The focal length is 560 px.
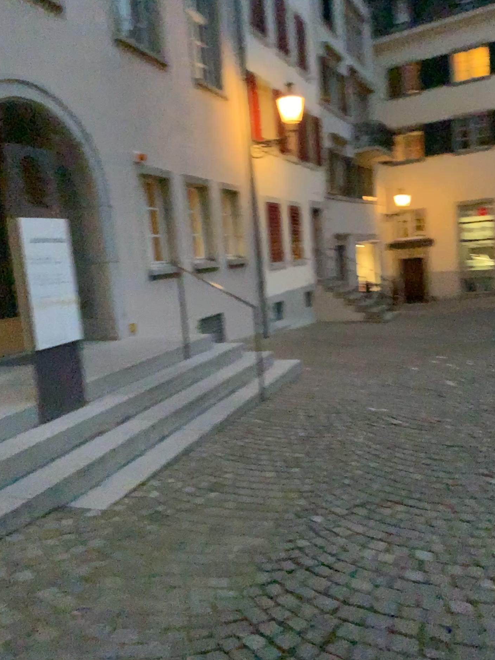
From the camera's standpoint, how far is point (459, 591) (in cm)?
246

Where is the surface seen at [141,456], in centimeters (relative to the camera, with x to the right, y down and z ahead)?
(-78, 93, 416)

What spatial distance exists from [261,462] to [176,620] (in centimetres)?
191

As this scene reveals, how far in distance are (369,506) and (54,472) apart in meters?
1.96

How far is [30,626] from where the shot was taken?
2236 millimetres

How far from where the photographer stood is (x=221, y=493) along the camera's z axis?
141 inches

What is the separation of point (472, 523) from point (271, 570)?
1.21m

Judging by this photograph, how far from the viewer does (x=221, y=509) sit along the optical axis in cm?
335

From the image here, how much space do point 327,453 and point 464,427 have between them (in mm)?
1320

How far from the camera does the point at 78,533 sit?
10.1 feet

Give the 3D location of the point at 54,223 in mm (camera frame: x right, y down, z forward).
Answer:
(-1470, -809, 4280)

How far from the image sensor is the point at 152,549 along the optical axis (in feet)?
9.47

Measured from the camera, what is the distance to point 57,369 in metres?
4.23

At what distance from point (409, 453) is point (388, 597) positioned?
189 cm

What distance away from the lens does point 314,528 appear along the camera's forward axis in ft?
10.1

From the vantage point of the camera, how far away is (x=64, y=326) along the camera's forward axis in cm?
424

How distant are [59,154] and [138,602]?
11.2 feet

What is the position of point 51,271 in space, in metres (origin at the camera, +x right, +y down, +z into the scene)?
(-1.47, -0.44, 4.23)
